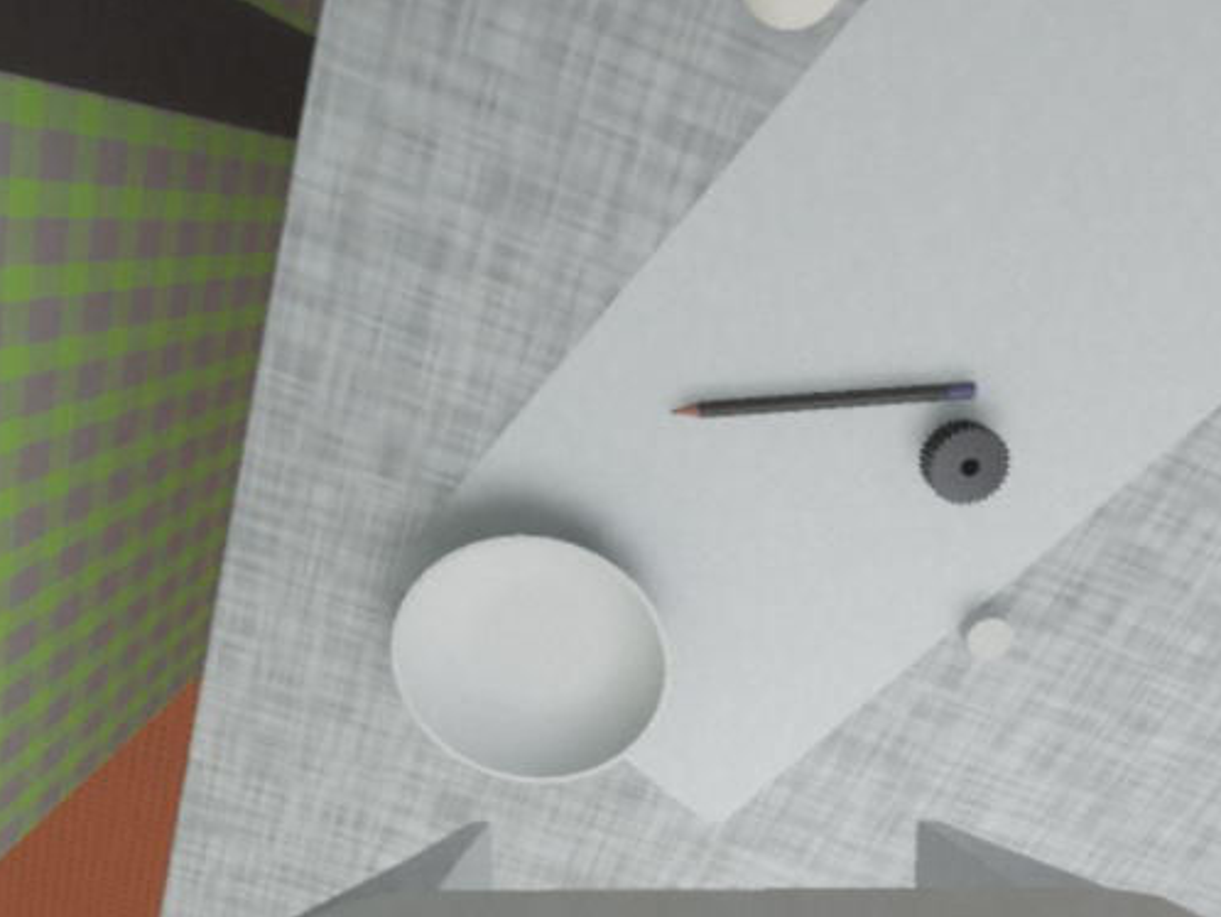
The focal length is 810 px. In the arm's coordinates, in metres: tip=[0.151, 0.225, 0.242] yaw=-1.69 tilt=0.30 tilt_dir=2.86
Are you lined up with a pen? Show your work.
Pen: at (829, 400)
Where the gripper would land: (690, 438)
Error right in the image ≈ 0.059 m
Error up in the image ≈ 0.020 m
Image right, in the arm's axes = (cos(yaw), sin(yaw)) = (cos(-1.69), sin(-1.69)) = (-0.119, -0.993)
Image up, in the arm's axes = (-sin(yaw), cos(yaw)) = (0.993, -0.119)
Move = error right * image right + error up * image up = 0.059 * (-0.119, -0.993) + 0.020 * (0.993, -0.119) = (0.013, -0.061) m
Target = tip + move = (0.151, 0.225) + (0.013, -0.061) = (0.164, 0.164) m
Length of the move = sqrt(0.013^2 + (-0.061)^2) = 0.062 m
Lined up (within 0.02 m)? 0.062 >= 0.02, so no
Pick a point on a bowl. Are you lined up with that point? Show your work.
Bowl: at (530, 660)
Where the gripper would land: (690, 438)
Error right in the image ≈ -0.077 m
Error up in the image ≈ -0.113 m
Image right, in the arm's axes = (cos(yaw), sin(yaw)) = (cos(-1.69), sin(-1.69)) = (-0.119, -0.993)
Image up, in the arm's axes = (-sin(yaw), cos(yaw)) = (0.993, -0.119)
Move = error right * image right + error up * image up = -0.077 * (-0.119, -0.993) + (-0.113) * (0.993, -0.119) = (-0.103, 0.090) m
Target = tip + move = (0.151, 0.225) + (-0.103, 0.090) = (0.048, 0.315) m
Length of the move = sqrt((-0.103)^2 + 0.090^2) = 0.137 m
Lined up (within 0.02 m)? 0.137 >= 0.02, so no
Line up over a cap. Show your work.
Cap: at (986, 633)
Where the gripper would land: (690, 438)
Error right in the image ≈ 0.142 m
Error up in the image ≈ -0.088 m
Image right, in the arm's axes = (cos(yaw), sin(yaw)) = (cos(-1.69), sin(-1.69)) = (-0.119, -0.993)
Image up, in the arm's axes = (-sin(yaw), cos(yaw)) = (0.993, -0.119)
Move = error right * image right + error up * image up = 0.142 * (-0.119, -0.993) + (-0.088) * (0.993, -0.119) = (-0.104, -0.131) m
Target = tip + move = (0.151, 0.225) + (-0.104, -0.131) = (0.047, 0.094) m
Length of the move = sqrt((-0.104)^2 + (-0.131)^2) = 0.167 m
Lined up before the move (within 0.02 m)? 0.167 >= 0.02, so no
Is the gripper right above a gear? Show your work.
Gear: at (977, 462)
Where the gripper would land: (690, 438)
Error right in the image ≈ 0.123 m
Error up in the image ≈ -0.004 m
Image right, in the arm's axes = (cos(yaw), sin(yaw)) = (cos(-1.69), sin(-1.69)) = (-0.119, -0.993)
Image up, in the arm's axes = (-sin(yaw), cos(yaw)) = (0.993, -0.119)
Move = error right * image right + error up * image up = 0.123 * (-0.119, -0.993) + (-0.004) * (0.993, -0.119) = (-0.019, -0.122) m
Target = tip + move = (0.151, 0.225) + (-0.019, -0.122) = (0.132, 0.103) m
Length of the move = sqrt((-0.019)^2 + (-0.122)^2) = 0.123 m
Lined up (within 0.02 m)? 0.123 >= 0.02, so no
